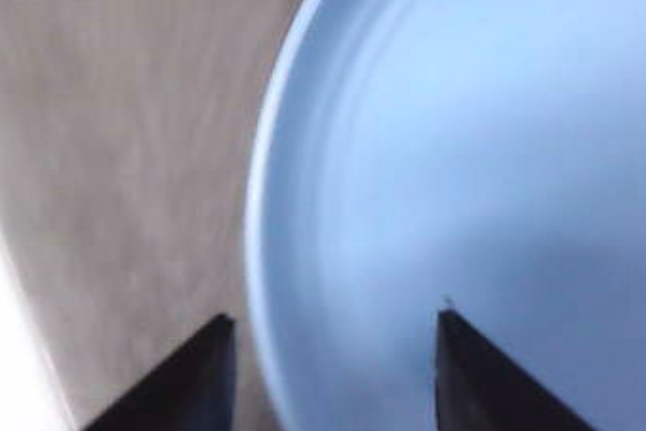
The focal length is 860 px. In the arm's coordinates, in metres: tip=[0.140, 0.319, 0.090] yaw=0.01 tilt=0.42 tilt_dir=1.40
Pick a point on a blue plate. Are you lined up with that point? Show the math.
Blue plate: pixel (622, 121)
Where the gripper would land: (315, 288)
Gap right in the picture ≈ 0.069 m
Gap up in the picture ≈ 0.037 m
Picture right, in the arm's axes = (cos(yaw), sin(yaw)) = (cos(0.01), sin(0.01)) = (1.000, 0.010)
Picture up, in the arm's axes = (-sin(yaw), cos(yaw)) = (-0.010, 1.000)
Move = gap right × picture right + gap up × picture up = 0.069 × (1.000, 0.010) + 0.037 × (-0.010, 1.000) = (0.069, 0.038) m
Target = tip + move = (0.140, 0.319) + (0.069, 0.038) = (0.209, 0.357) m
Distance to move = √(0.069² + 0.038²) = 0.079 m
Lined up (within 0.02 m)? 0.079 ≥ 0.02, so no
